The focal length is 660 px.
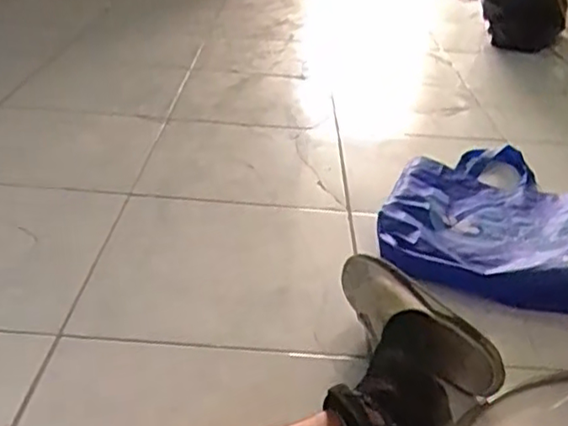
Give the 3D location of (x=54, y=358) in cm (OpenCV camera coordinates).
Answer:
(-28.0, 17.7, 79.5)

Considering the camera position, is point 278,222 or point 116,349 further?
point 278,222

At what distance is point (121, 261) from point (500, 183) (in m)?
0.788

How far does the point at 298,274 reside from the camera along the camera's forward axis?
1.021 m

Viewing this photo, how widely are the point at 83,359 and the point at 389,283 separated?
1.307 ft

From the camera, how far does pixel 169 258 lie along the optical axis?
1.050m

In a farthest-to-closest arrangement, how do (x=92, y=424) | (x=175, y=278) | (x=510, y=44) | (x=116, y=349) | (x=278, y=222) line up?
(x=510, y=44), (x=278, y=222), (x=175, y=278), (x=116, y=349), (x=92, y=424)

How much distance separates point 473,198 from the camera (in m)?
1.276

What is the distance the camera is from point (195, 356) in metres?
0.843

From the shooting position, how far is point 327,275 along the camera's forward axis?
3.346 ft

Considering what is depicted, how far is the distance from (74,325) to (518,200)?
2.819ft

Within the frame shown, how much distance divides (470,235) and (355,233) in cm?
20.8

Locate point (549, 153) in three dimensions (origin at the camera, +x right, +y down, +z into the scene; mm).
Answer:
(741, -166, 1839)

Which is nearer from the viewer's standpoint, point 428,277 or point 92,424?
point 92,424

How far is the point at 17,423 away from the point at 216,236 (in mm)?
488

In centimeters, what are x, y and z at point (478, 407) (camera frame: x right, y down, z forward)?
(23.4, 23.4, 79.1)

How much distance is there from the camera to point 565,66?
252.5 centimetres

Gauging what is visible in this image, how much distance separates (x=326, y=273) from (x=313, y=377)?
22.7 cm

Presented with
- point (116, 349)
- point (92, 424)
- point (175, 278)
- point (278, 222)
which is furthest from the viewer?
point (278, 222)

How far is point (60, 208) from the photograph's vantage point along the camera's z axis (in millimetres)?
1182

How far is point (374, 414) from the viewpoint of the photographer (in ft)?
2.288

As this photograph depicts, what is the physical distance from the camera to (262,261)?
106.0 cm

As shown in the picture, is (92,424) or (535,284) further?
(535,284)
